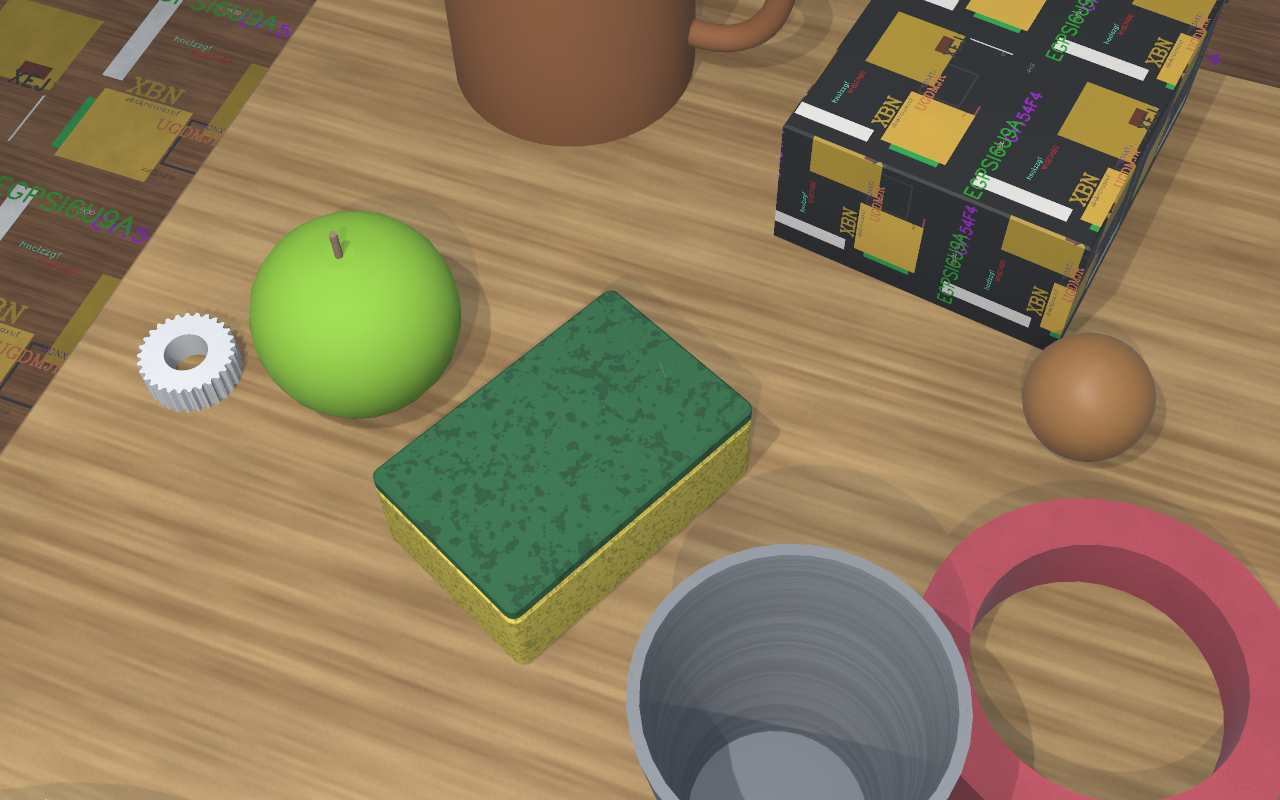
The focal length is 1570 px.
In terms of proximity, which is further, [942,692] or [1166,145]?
[1166,145]

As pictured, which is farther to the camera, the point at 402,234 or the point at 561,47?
the point at 561,47

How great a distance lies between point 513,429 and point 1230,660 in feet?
0.703

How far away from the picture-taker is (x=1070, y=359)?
0.471 m

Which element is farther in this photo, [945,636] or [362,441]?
[362,441]

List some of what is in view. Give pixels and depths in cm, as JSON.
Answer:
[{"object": "sponge", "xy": [565, 473], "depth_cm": 45.3}]

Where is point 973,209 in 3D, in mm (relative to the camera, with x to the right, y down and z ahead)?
(103, -59, 483)

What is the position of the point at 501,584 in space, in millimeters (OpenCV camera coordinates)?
(-38, 51, 434)

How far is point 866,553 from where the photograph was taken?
0.480 metres

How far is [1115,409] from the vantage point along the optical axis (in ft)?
1.528

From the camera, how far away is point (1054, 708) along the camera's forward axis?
45.2cm

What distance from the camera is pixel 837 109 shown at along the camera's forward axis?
0.502m

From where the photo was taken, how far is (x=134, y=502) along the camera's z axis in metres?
0.494

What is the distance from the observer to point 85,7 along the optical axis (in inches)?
63.13

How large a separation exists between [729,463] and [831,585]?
9.7 cm

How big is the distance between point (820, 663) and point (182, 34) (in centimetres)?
134.5

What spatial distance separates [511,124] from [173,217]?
4.89 inches

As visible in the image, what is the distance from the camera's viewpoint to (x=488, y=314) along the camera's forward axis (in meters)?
0.531
